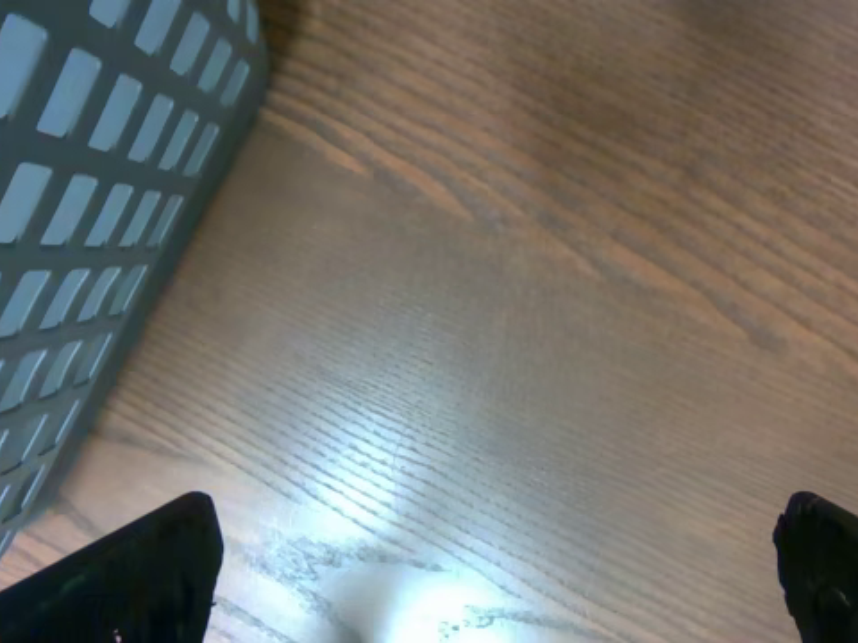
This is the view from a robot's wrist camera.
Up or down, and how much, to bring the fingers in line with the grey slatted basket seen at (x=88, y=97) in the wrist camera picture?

Target offset 5.7cm up.

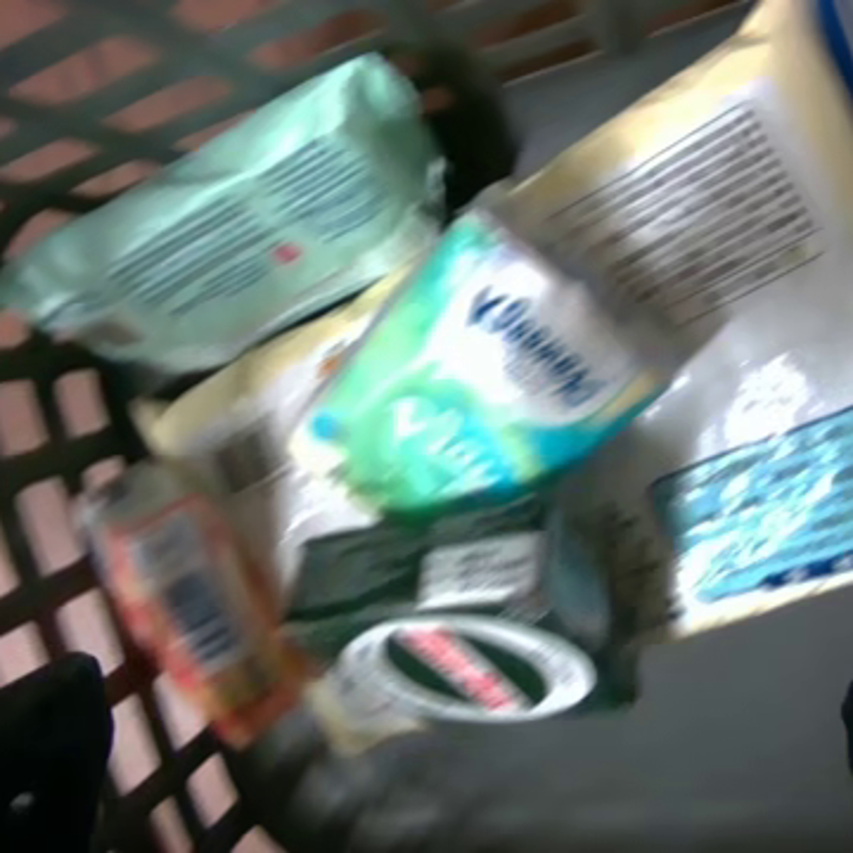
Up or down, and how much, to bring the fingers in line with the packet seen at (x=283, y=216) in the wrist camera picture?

Target offset 3.8cm up.

